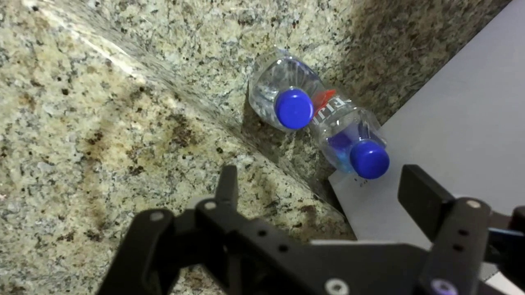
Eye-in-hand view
1. Width of the blue cap @ (294, 105) please.
~0.029 m
